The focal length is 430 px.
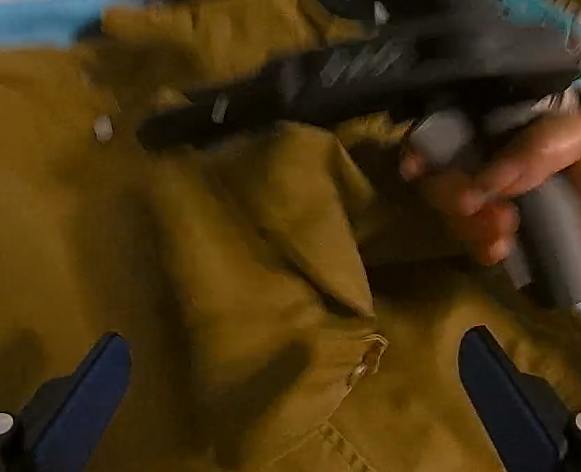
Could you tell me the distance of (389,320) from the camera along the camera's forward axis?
0.224 meters

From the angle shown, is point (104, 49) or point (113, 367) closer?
point (113, 367)

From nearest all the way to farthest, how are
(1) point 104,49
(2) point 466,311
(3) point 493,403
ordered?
1. (3) point 493,403
2. (2) point 466,311
3. (1) point 104,49

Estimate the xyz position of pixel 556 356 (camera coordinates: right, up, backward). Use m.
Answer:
(0.162, -0.076, -0.219)

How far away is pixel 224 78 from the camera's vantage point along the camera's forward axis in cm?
28.5

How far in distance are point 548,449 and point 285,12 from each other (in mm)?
336

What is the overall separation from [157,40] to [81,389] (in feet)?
0.889

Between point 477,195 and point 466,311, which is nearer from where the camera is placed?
point 477,195

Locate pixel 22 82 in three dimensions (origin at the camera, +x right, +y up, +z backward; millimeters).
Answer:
(-174, 97, -225)

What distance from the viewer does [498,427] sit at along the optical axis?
84mm

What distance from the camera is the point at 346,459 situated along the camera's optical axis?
17.0cm

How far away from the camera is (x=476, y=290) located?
24.2 cm

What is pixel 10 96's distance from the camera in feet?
0.692

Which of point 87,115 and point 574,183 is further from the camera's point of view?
point 87,115

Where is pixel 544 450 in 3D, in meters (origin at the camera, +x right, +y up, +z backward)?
(0.049, -0.043, -0.065)

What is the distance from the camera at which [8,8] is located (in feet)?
0.794

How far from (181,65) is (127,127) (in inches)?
2.57

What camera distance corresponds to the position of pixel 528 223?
0.506 feet

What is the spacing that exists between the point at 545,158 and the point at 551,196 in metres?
0.022

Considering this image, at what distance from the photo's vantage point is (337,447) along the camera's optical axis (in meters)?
0.172

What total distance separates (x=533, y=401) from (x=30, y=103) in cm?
28.2

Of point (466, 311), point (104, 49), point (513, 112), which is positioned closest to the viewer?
point (513, 112)

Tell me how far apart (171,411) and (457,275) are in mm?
179
